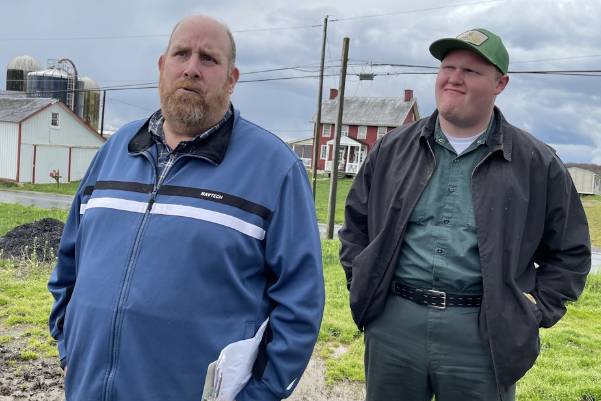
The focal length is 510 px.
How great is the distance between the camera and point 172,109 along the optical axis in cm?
241

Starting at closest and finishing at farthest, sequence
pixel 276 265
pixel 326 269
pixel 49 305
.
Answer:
pixel 276 265 < pixel 49 305 < pixel 326 269

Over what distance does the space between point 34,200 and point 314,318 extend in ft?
87.5

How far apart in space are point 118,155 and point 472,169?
1939mm

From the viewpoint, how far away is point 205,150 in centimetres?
232

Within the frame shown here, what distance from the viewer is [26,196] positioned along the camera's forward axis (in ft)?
90.5

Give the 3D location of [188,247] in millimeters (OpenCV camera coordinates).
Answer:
(-466, 197, 2146)

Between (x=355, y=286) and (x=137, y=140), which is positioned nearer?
(x=137, y=140)

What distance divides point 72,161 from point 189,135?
3810 centimetres

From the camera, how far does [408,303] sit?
2961 mm

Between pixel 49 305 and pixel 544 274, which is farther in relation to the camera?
pixel 49 305

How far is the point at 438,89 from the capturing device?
9.95 feet

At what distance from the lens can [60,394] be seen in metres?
4.31

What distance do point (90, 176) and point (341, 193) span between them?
33420mm

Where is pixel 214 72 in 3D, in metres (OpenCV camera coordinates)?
(-0.41, -0.61, 2.47)

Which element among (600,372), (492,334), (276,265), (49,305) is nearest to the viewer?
(276,265)

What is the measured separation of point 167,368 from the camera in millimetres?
2119

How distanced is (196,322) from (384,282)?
1.27 m

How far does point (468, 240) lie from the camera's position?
2.84 m

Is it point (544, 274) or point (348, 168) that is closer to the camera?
point (544, 274)

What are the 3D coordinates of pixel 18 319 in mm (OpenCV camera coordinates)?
(-3355, 1420, 6117)

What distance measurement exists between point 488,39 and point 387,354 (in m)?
1.91

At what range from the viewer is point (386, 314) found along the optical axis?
306 centimetres
